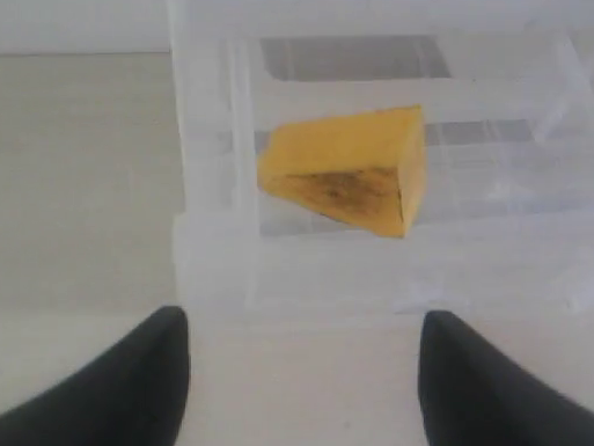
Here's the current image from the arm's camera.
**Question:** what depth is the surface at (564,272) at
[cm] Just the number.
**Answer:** 41.9

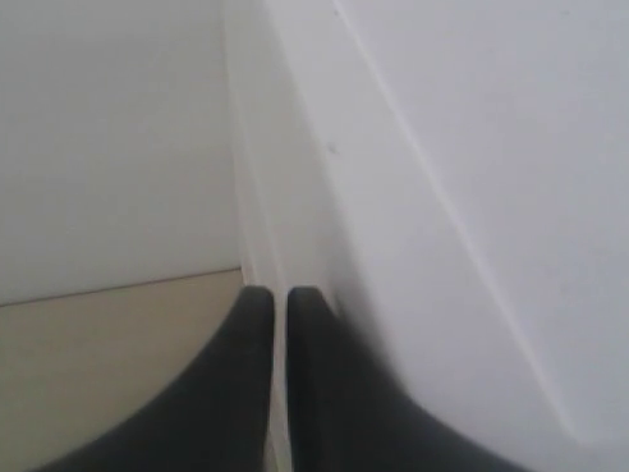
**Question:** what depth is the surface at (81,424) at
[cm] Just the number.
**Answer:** 32.7

